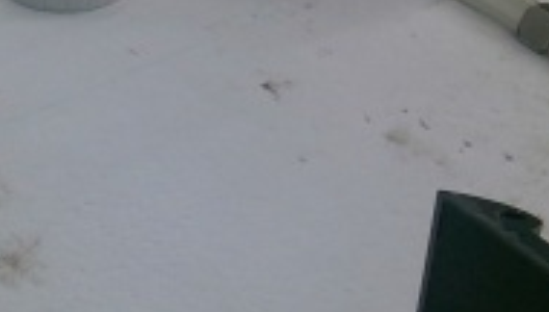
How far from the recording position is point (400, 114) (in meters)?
0.254

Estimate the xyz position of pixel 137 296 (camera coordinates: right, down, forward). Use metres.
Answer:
(-0.037, 0.038, 0.165)

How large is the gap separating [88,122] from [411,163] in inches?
4.49

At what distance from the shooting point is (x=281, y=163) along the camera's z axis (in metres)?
0.220

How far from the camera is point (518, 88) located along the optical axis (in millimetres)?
283

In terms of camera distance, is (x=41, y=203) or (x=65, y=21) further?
(x=65, y=21)

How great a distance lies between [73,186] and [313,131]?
0.090 meters

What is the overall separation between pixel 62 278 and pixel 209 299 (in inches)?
1.62

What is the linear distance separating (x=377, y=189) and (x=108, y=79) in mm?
108

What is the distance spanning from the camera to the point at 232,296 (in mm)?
171

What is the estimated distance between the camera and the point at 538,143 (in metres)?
0.254

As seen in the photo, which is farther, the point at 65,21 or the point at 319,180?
the point at 65,21

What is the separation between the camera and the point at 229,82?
0.253 metres

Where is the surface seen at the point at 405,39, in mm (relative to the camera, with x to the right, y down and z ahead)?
(55, -51, 302)

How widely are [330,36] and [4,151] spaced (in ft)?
0.512

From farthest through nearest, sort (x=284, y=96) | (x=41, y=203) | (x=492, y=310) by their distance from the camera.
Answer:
(x=284, y=96) → (x=41, y=203) → (x=492, y=310)

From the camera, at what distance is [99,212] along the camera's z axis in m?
0.186

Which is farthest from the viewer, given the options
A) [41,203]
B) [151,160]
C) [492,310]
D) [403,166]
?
[403,166]

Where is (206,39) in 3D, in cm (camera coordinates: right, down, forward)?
(-3.0, -5.0, 27.6)

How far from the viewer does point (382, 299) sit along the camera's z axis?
181 millimetres

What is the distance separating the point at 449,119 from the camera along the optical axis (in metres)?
0.257

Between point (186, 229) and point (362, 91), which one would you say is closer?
point (186, 229)

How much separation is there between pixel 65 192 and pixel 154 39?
0.102 metres
